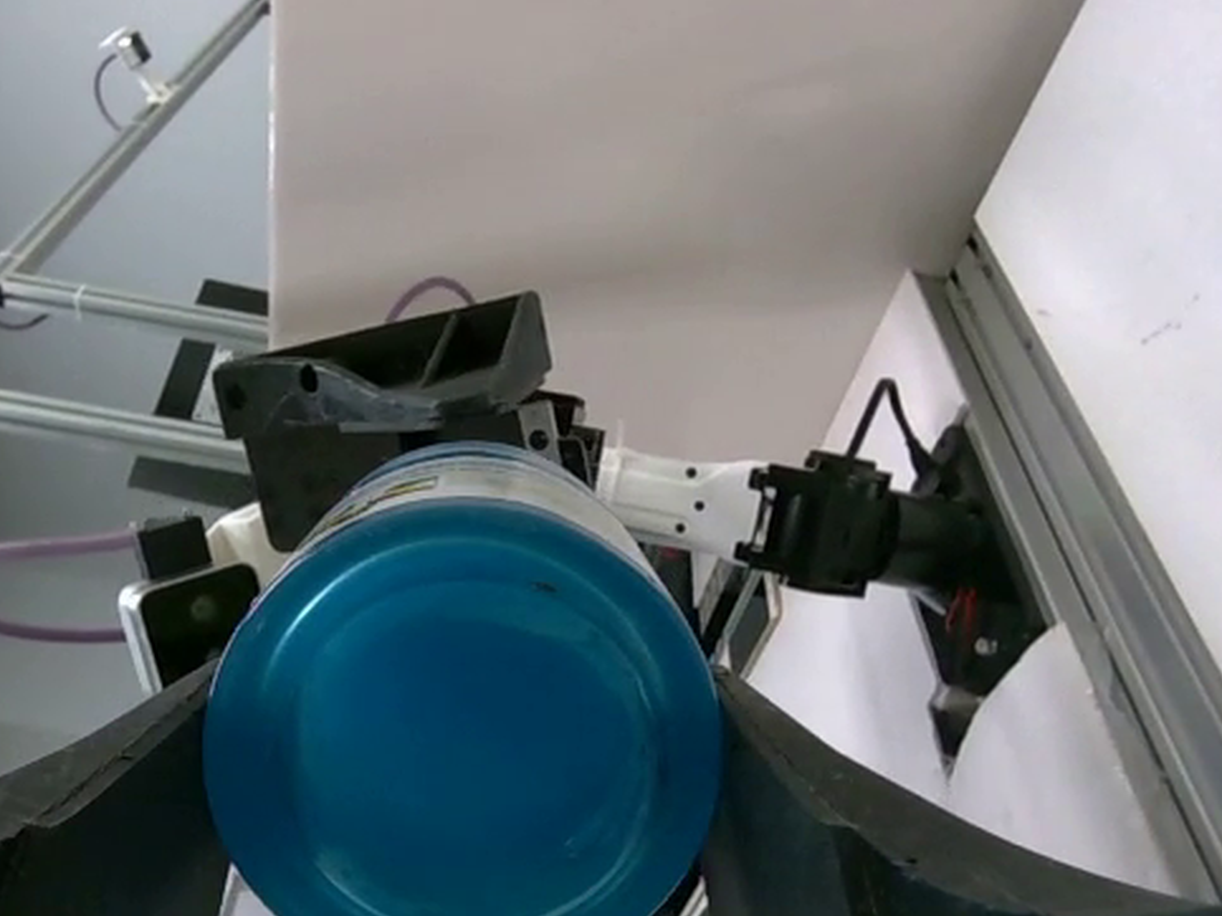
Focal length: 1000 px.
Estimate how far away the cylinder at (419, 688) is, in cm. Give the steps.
Physical size ≈ 6.1 cm
Edges: (290, 559), (646, 915)
Size in the image = √((646 − 290)² + (915 − 559)²) = 503 px
Depth = focal length × physical size / size in the image = 1000 × 6.1 / 503 = 12.1 cm
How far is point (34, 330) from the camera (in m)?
2.935
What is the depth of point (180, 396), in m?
1.253
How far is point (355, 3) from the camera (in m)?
0.688
